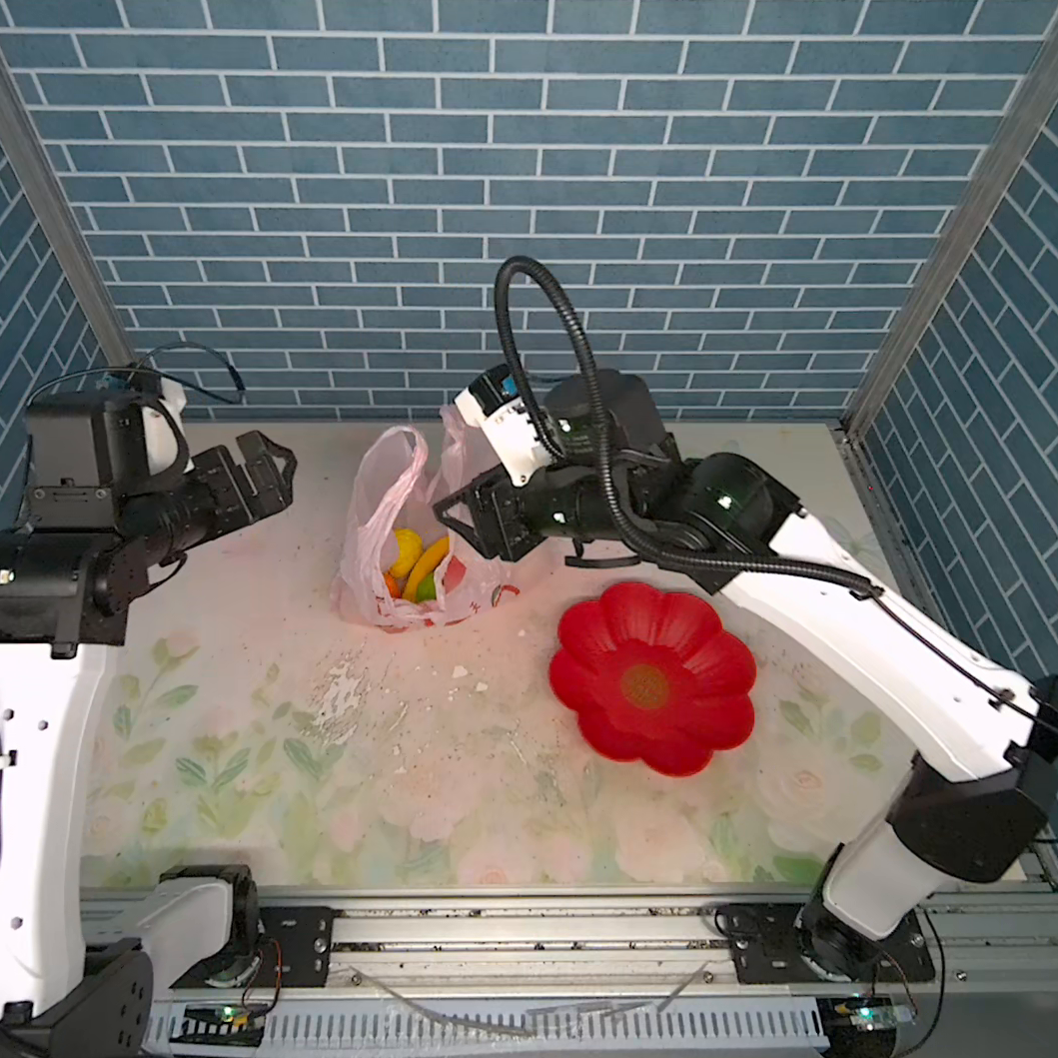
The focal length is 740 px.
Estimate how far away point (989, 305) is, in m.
0.958
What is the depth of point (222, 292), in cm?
107.8
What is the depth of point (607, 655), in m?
0.964
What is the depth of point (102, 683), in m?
0.422
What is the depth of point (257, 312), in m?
1.100
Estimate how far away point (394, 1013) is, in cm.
71.7
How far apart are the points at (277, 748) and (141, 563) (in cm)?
50.5
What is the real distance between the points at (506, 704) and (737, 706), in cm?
28.0
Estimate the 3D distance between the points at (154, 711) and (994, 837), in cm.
85.9
